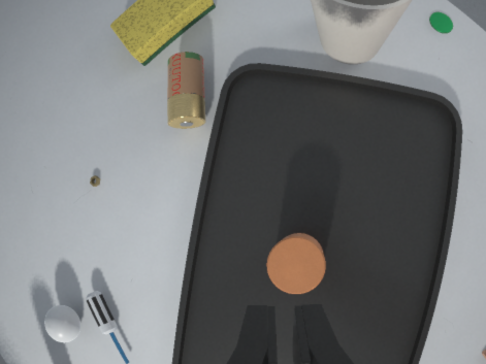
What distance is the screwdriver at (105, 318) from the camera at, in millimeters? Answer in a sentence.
From where the picture was taken, the screwdriver at (105, 318) is about 267 mm away.
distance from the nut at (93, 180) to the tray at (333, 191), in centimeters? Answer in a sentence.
distance from the nut at (93, 180) to the tray at (333, 191) is roughly 23.0 cm
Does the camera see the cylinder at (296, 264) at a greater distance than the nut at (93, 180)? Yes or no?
no
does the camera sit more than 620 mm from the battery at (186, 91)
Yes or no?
no
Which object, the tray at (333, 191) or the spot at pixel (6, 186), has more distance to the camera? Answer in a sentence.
Between the tray at (333, 191) and the spot at pixel (6, 186), the object deeper in the scene is the spot at pixel (6, 186).
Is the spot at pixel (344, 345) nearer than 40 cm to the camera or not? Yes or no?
yes
